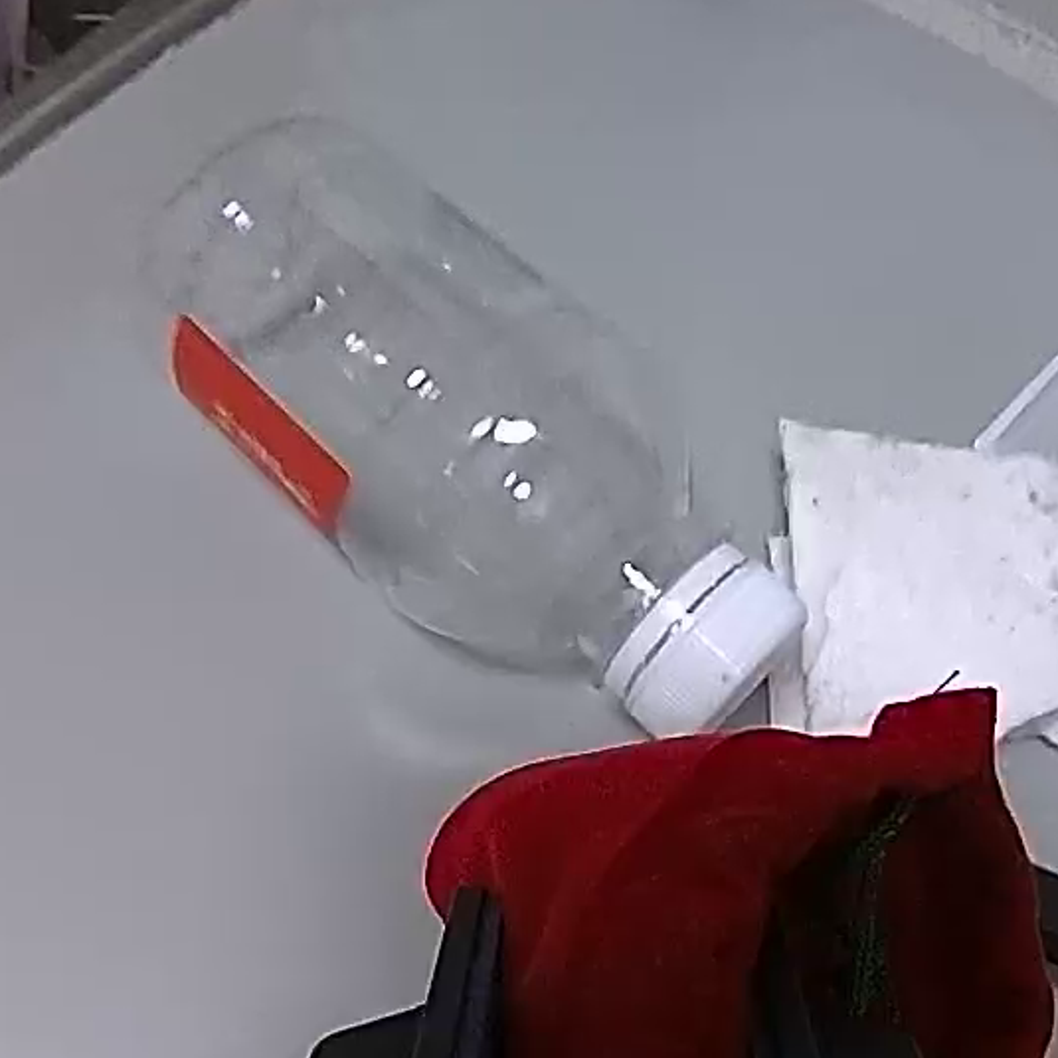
When the white tissue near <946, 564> is the comparison point, does the red cloth near <637, 867> sit closer to the camera or farther from it?
[a] closer [b] farther
a
Is the white cap near <724, 617> too wide relative to a 3.6 cm gripper opening?
[a] Yes [b] No
b
Which horizontal direction does the red cloth near <637, 867> take toward the white tissue in this image, right or left?
[a] left [b] right
b
Destination is the white cap near <724, 617>. Moving the red cloth near <637, 867> there: closer to the camera or farther from the camera?
[a] farther [b] closer
a
Someone wants to drag the white cap near <724, 617> to the white tissue. Do they drag it right or left in the picture?
[a] left [b] right
b
For reaching the white cap near <724, 617>, does the red cloth near <637, 867> go up or down in the picture?
[a] down [b] up
b
Which direction on screen, down or up, brings the white tissue to the red cloth near <637, 867>?
[a] up [b] down
b
